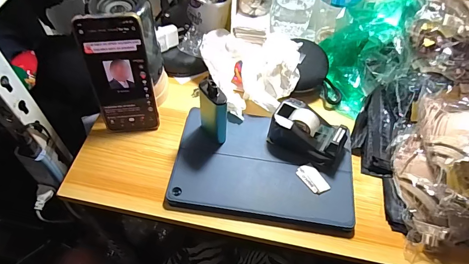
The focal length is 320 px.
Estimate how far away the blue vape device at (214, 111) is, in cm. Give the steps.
Edge pixels: (211, 80), (215, 142)
Actual size parallel to the image plane ≈ 8.2 cm
Apparent size = √((215 - 211)² + (142 - 80)²) = 62 px
Depth = focal length · actual size / apparent size = 320 · 8.2 / 62 = 42.3 cm
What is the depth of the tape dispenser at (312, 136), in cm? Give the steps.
Edge pixels: (272, 116), (344, 152)
Actual size parallel to the image plane ≈ 11.0 cm
Apparent size = √((344 - 272)² + (152 - 116)²) = 80 px
Depth = focal length · actual size / apparent size = 320 · 11.0 / 80 = 44.0 cm
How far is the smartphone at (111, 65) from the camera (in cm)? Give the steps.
Edge pixels: (104, 15), (128, 132)
Actual size parallel to the image plane ≈ 15.7 cm
Apparent size = √((128 - 104)² + (132 - 15)²) = 119 px
Depth = focal length · actual size / apparent size = 320 · 15.7 / 119 = 42.2 cm
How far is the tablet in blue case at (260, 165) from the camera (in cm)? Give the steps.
Edge pixels: (176, 154), (353, 184)
Actual size parallel to the image plane ≈ 24.6 cm
Apparent size = √((353 - 176)² + (184 - 154)²) = 180 px
Depth = focal length · actual size / apparent size = 320 · 24.6 / 180 = 43.7 cm
